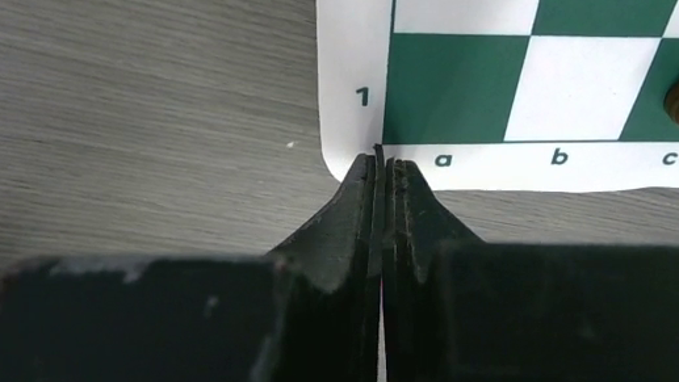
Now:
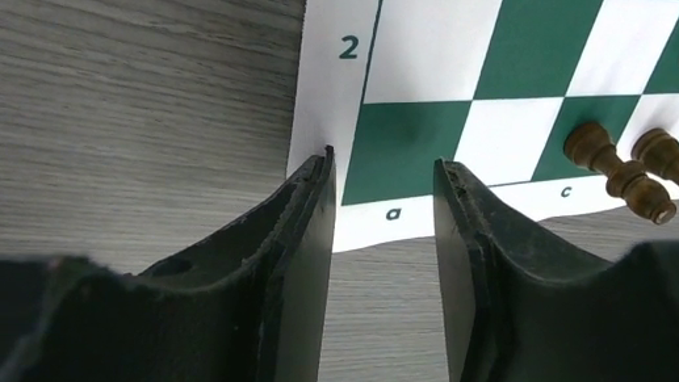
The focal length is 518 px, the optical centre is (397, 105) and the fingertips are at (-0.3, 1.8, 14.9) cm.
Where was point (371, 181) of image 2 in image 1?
[413, 122]
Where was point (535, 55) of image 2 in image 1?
out of view
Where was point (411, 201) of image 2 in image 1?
[462, 149]
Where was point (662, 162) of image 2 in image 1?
out of view
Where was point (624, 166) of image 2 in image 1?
out of view
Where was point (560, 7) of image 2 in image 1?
out of view
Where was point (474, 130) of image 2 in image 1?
[537, 73]
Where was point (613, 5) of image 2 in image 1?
out of view
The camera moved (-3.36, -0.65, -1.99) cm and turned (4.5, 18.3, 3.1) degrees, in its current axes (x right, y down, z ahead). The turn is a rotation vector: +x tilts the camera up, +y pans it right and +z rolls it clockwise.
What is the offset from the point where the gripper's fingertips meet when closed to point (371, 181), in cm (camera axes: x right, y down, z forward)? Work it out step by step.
Same point in image 1: (413, 122)
Lens distortion: small
Without the rotation = (413, 122) rotated by (-4.5, -18.3, -3.1) degrees = (245, 169)
Disparity in x = 245 - 371 = -126 px
Pixels from centre = 245 - 397 = -152 px
Depth = (focal length × move right - pixels from centre × move ahead) / disparity = (518 × (-3.36) - (-152) × (-1.99)) / (-126) = (-1740.48 - 302.48) / (-126) = -2042.96 / (-126) = 16.2 cm
Right of the camera = (x - centre x) × depth / focal length = (371 - 397) × 16.2 / 518 = -0.8 cm
Down from the camera = (y - centre y) × depth / focal length = (181 - 105) × 16.2 / 518 = 2.4 cm
From the fingertips = (right, down, depth) - fingertips = (-0.8, 2.4, 16.2) - (-0.3, 1.8, 14.9) = (-0.5, 0.6, 1.3) cm
Between the fingers? maybe
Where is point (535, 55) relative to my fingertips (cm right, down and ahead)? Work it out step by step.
Same point in image 1: out of view, so can't triangulate
Depth by eye ≈ 16.3 cm
Right of the camera = (x - centre x) × depth / focal length = (535 - 397) × 16.3 / 518 = 4.3 cm
Down from the camera = (y - centre y) × depth / focal length = (55 - 105) × 16.3 / 518 = -1.6 cm
From the fingertips = (right, down, depth) - fingertips = (4.3, -1.6, 16.3) - (-0.3, 1.8, 14.9) = (4.6, -3.4, 1.4) cm
Between the fingers? no
